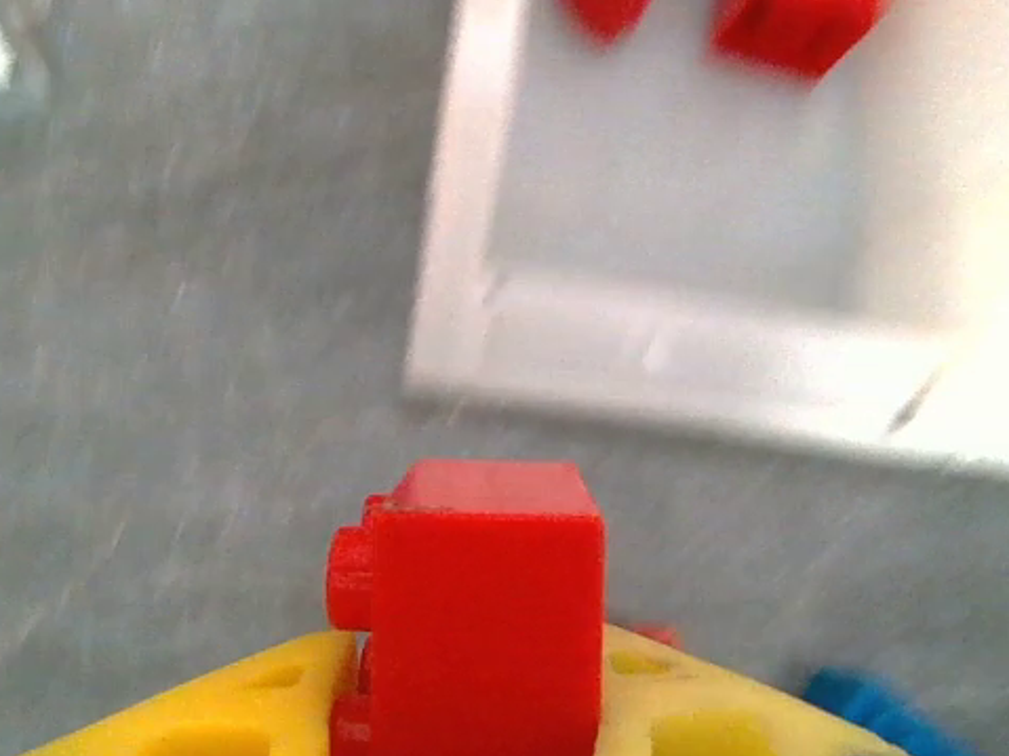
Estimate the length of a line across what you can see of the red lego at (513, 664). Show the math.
Real size ~ 1.9 cm
Opposite edges: (369, 664), (599, 664)
Size in pixels = 599 - 369 = 230 px
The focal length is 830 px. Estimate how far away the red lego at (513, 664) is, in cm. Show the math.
Depth = focal length * real size / size in pixels = 830 * 1.9 / 230 = 6.9 cm
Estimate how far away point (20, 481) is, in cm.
18.3
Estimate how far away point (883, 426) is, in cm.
17.5
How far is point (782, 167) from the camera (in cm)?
21.7
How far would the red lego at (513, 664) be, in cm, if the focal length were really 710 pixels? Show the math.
Depth = focal length * real size / size in pixels = 710 * 1.9 / 230 = 5.9 cm
